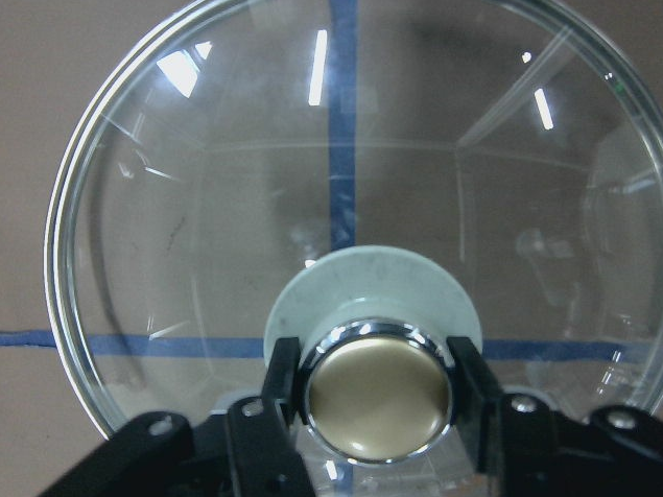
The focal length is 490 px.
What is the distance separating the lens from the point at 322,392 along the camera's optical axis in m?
0.132

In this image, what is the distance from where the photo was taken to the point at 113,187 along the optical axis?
0.650 feet

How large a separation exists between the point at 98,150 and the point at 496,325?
177 mm

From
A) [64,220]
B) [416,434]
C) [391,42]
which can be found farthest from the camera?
[64,220]

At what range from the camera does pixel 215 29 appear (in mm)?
177

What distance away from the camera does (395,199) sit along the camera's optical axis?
0.193 meters

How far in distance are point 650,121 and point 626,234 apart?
0.043 metres

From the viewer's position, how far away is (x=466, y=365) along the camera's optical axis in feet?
0.434

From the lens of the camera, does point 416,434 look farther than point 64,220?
No

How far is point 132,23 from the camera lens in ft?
0.586

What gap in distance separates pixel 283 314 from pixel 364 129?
3.06 inches

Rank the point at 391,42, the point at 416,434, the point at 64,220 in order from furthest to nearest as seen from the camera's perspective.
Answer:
the point at 64,220, the point at 391,42, the point at 416,434

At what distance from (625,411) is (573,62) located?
0.125 m

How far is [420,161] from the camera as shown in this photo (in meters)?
0.187

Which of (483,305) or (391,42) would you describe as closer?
(391,42)

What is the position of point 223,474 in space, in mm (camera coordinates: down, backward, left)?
(46, -101, 22)

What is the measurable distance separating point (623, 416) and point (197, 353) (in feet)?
0.556

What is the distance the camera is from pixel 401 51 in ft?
0.576

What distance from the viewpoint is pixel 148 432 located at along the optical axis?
101 millimetres

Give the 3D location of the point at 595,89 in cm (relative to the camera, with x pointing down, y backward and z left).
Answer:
(-5.8, -17.5, -9.6)

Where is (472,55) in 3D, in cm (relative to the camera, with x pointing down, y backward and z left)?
(-6.9, -17.5, -5.1)

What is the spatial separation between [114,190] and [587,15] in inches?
7.43

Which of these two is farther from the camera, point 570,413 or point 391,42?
point 570,413
